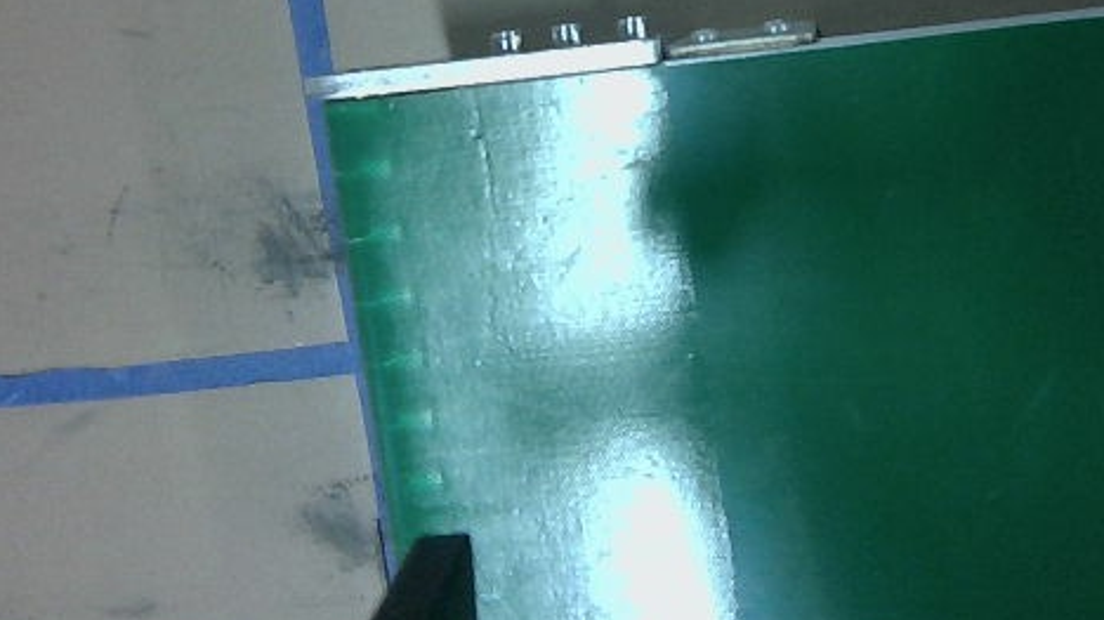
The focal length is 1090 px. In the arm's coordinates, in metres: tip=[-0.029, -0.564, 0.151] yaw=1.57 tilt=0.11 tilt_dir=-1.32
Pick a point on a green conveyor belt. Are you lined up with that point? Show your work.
Green conveyor belt: at (805, 371)
Spot straight below the gripper: (808, 372)
Offset right in the picture ≈ -0.001 m
Offset up in the picture ≈ 0.001 m
Picture right, in the arm's axes = (cos(yaw), sin(yaw)) = (cos(1.57), sin(1.57)) = (0.001, 1.000)
Picture up, in the arm's axes = (-sin(yaw), cos(yaw)) = (-1.000, 0.001)
Move = offset right × picture right + offset up × picture up = -0.001 × (0.001, 1.000) + 0.001 × (-1.000, 0.001) = (-0.001, -0.001) m
New position = tip + move = (-0.029, -0.564) + (-0.001, -0.001) = (-0.030, -0.565) m
Distance to move = √((-0.001)² + (-0.001)²) = 0.001 m
Lined up (within 0.02 m)? 0.001 < 0.02, so yes
